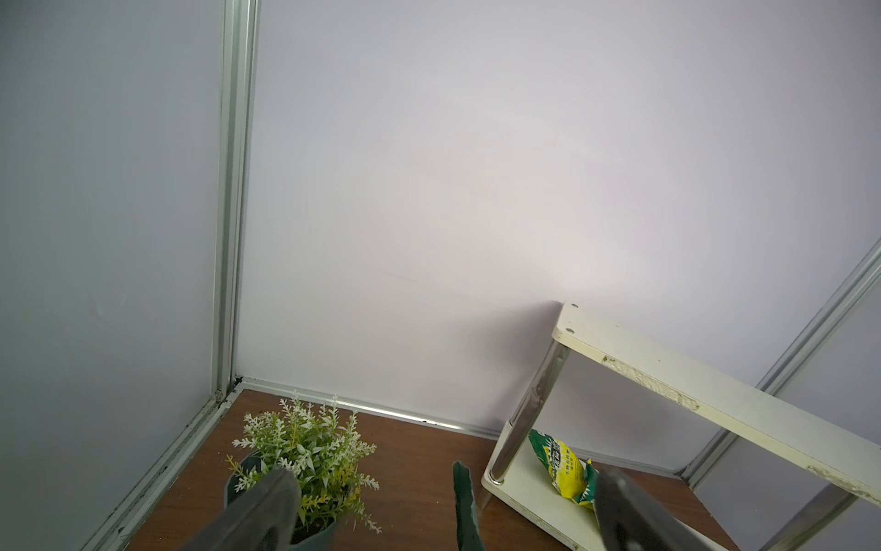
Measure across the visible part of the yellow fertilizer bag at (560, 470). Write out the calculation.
Physical size ≈ 6.6 cm
Edge pixels: (552, 484), (572, 451)
Size in pixels = sqrt((572 - 552)^2 + (484 - 451)^2) = 39 px
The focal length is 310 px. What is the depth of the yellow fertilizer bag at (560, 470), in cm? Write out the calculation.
Distance = focal length * physical size / size in pixels = 310 * 6.6 / 39 = 52.5 cm
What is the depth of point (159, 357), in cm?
43.1
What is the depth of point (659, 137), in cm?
51.5
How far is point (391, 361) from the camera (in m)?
0.65
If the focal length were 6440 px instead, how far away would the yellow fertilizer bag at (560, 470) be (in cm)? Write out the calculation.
Distance = focal length * physical size / size in pixels = 6440 * 6.6 / 39 = 1089.8 cm
